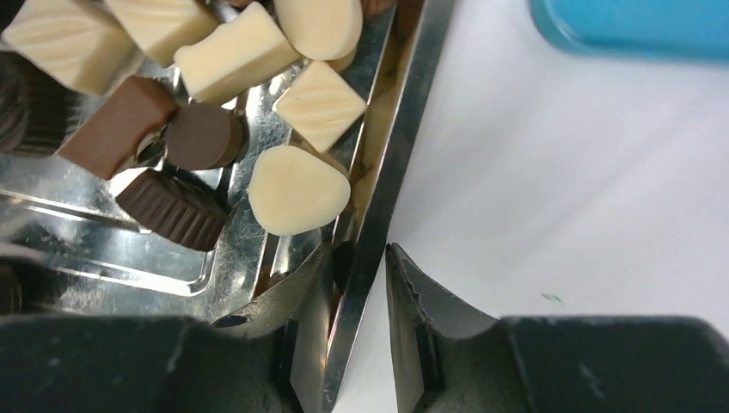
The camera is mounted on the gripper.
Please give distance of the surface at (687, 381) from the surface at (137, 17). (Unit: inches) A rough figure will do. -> 6
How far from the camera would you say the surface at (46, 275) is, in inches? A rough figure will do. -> 6
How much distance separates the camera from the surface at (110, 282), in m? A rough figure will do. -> 0.15
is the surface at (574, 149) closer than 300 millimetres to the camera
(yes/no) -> Yes
